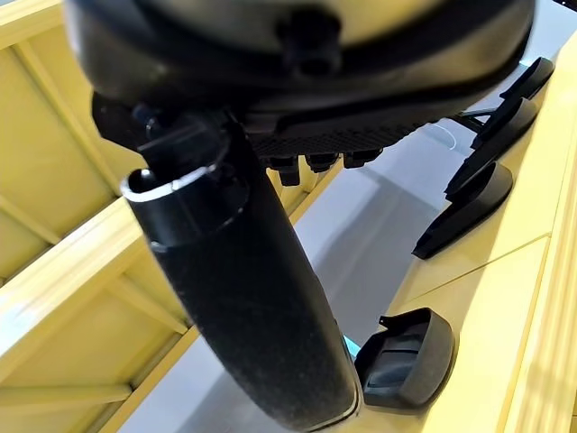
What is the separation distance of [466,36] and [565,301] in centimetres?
33.2

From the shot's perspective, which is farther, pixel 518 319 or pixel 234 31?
pixel 518 319

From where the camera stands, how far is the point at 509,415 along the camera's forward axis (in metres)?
0.21

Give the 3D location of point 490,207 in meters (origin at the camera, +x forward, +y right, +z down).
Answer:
(0.469, 0.353, -0.029)

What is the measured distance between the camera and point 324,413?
3.06 inches

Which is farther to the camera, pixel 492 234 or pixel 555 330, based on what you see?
pixel 492 234

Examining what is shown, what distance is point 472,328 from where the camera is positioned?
32.4 centimetres

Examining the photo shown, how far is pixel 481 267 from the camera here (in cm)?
39.3

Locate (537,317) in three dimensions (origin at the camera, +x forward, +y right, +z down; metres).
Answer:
(0.251, 0.235, 0.088)

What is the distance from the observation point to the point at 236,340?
0.06 m

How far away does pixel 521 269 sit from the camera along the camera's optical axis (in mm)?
310

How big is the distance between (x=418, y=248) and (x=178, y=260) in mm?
705

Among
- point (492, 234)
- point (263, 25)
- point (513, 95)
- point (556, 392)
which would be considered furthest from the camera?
point (513, 95)

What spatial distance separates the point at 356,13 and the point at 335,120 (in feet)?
0.07

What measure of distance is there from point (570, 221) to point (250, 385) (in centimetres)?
40.7

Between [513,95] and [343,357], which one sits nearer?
[343,357]

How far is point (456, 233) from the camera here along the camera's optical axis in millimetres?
538

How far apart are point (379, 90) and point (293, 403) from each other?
80 millimetres

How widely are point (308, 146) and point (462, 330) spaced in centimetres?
37.9

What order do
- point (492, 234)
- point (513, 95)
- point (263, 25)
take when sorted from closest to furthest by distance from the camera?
1. point (263, 25)
2. point (492, 234)
3. point (513, 95)

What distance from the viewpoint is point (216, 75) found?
0.05 metres

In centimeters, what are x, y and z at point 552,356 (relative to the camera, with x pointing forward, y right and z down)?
(22.9, 22.9, 11.5)

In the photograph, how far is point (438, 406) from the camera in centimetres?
29.4
